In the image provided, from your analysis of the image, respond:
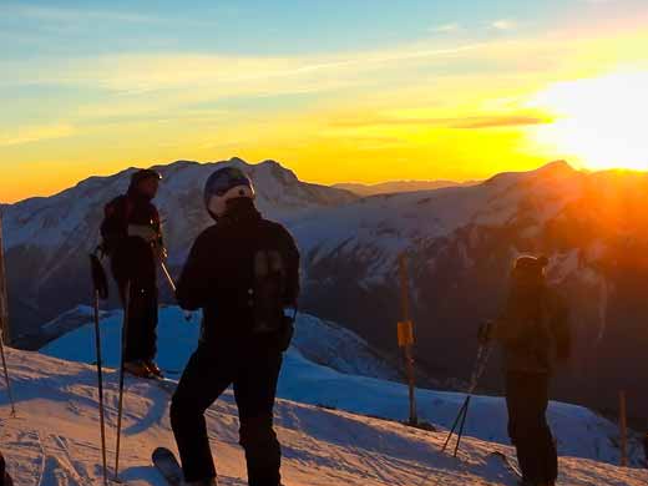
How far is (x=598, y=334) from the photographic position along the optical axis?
7860 cm

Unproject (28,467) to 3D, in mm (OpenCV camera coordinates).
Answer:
(-2168, 1664, 5948)

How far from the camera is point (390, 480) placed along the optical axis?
8660 millimetres

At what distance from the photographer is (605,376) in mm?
75150

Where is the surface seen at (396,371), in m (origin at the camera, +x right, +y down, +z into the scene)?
(4.36, 8.22, 55.91)

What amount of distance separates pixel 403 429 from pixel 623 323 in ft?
236

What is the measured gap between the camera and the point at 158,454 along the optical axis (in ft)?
21.4

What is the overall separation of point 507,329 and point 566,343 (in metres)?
0.56

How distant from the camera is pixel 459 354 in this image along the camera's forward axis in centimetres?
7943

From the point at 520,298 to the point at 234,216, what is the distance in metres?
4.51

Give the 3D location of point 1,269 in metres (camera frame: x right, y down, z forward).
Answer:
(-2.97, 0.25, 7.42)

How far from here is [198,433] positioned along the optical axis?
5.23 metres

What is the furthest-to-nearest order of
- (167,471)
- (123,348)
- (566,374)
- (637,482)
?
1. (566,374)
2. (637,482)
3. (123,348)
4. (167,471)

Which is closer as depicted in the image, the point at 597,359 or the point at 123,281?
the point at 123,281

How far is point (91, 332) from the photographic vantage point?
33130mm

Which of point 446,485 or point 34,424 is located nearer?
point 34,424

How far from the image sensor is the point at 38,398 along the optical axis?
855 centimetres

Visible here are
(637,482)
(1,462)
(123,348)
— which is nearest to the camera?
(1,462)

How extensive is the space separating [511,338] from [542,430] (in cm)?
100

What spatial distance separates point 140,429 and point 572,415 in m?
25.4

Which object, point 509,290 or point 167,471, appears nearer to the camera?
point 167,471

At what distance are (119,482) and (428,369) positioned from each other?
55696 millimetres

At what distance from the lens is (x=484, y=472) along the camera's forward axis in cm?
978
